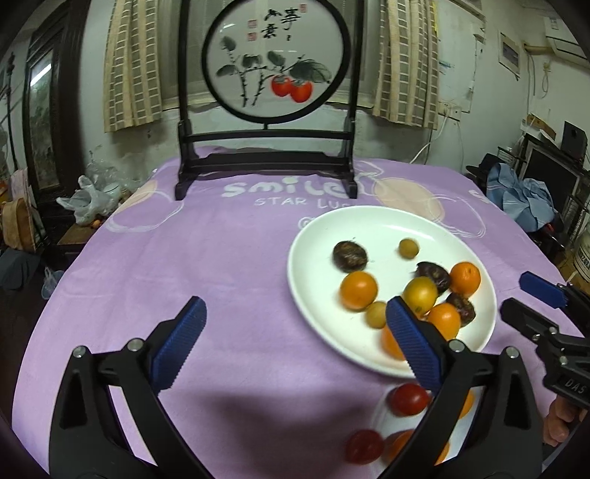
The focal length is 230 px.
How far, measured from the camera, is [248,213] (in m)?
0.35

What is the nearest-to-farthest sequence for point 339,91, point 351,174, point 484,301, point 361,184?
1. point 484,301
2. point 351,174
3. point 361,184
4. point 339,91

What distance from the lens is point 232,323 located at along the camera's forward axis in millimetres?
203

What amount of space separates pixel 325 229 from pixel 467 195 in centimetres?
43.3

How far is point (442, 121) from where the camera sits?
36.40 inches

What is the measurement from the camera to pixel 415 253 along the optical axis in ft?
0.89

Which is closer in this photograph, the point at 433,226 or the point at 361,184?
the point at 433,226

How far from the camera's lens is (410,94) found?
0.71 metres

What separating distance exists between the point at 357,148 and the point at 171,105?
948 millimetres

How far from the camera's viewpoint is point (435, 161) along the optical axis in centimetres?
106.2

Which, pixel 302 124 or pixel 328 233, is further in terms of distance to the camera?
pixel 302 124

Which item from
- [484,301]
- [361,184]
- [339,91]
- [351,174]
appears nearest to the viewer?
[484,301]

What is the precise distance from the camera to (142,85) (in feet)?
2.20

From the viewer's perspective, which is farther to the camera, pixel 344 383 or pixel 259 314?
pixel 259 314

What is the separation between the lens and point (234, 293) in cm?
23.3

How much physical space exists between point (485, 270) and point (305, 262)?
0.24 metres

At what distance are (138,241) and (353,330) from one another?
30.4 centimetres

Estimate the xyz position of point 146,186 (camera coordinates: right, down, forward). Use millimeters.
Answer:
(-326, -115, 414)

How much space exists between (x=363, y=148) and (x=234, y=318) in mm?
1067

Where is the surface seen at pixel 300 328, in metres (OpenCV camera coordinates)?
(0.005, 0.084, 0.205)

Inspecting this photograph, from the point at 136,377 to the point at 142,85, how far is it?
1149 millimetres

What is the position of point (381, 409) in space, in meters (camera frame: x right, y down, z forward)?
(0.071, 0.141, 0.140)

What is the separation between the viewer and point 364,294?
0.20m
